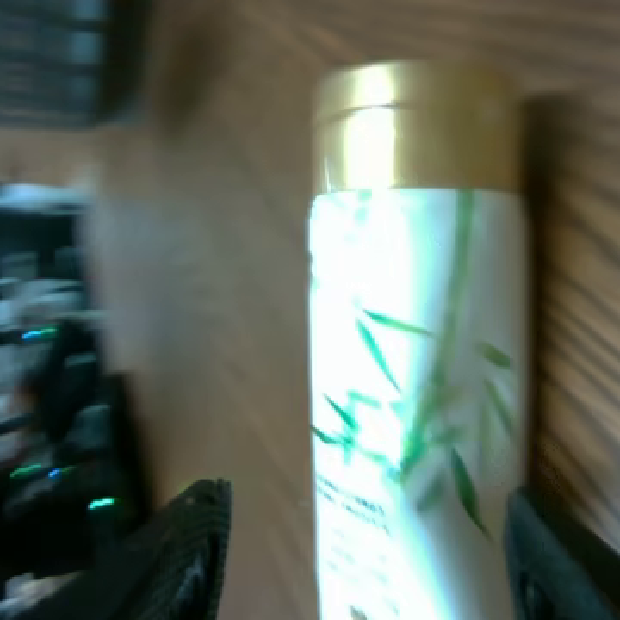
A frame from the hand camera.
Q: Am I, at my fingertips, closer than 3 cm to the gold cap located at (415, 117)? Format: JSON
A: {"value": false}
